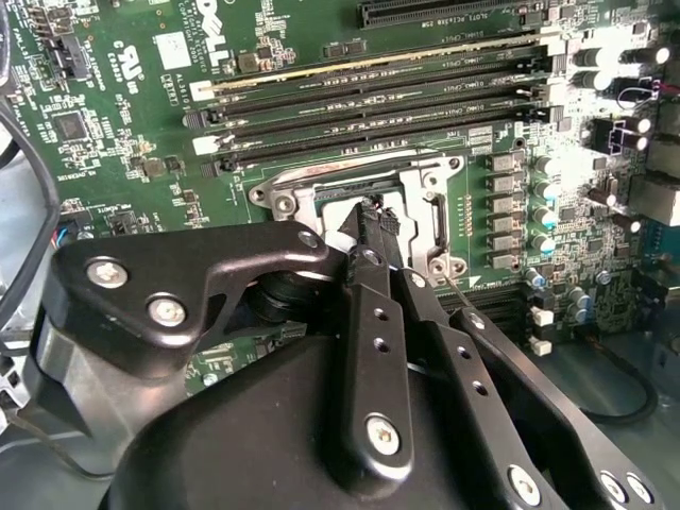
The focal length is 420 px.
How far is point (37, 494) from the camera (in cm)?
20.9
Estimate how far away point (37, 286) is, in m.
0.227
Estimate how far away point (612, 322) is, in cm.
24.5
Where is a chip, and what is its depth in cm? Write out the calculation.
Location: (69, 124)
Endpoints: (66, 113), (73, 141)
Apparent span = sqrt((73 - 66)^2 + (141 - 113)^2) = 29 px
Actual span ≈ 1.2 cm
Depth = focal length * actual span / apparent span = 420 * 1.2 / 29 = 17.4 cm
